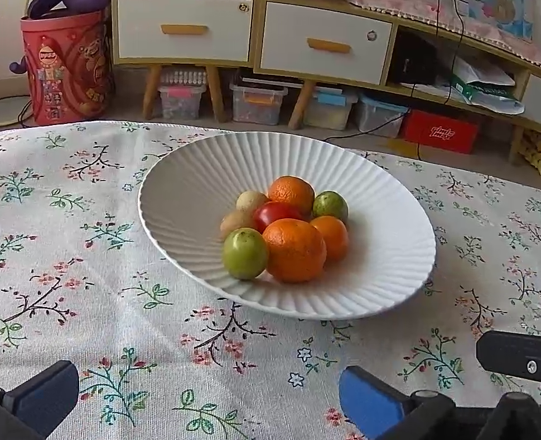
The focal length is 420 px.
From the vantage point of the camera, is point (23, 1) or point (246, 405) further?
point (23, 1)

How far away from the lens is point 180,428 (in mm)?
184

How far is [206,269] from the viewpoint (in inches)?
9.11

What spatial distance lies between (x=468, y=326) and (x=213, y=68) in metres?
1.031

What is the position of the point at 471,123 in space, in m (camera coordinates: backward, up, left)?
(-1.310, 0.350, -0.707)

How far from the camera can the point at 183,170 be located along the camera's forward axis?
313 mm

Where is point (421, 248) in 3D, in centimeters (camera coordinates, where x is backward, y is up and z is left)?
(-27.5, -1.7, -10.5)

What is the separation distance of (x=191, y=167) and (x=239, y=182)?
0.136 ft

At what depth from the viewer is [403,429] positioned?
78mm

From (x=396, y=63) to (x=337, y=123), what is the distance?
0.904ft

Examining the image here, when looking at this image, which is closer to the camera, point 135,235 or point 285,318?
point 285,318

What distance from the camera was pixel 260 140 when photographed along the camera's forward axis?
36.4 cm

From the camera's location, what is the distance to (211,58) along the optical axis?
1079 millimetres

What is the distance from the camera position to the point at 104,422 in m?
0.177

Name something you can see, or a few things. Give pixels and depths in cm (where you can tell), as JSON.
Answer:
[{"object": "white ribbed bowl", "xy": [384, 219], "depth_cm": 31.5}, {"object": "red tomato", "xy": [276, 214]}, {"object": "floral tablecloth", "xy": [55, 281], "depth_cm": 24.2}, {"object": "red bin", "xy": [66, 63], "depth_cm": 101.0}]

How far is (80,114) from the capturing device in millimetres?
1122

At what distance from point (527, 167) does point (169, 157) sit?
1575 millimetres
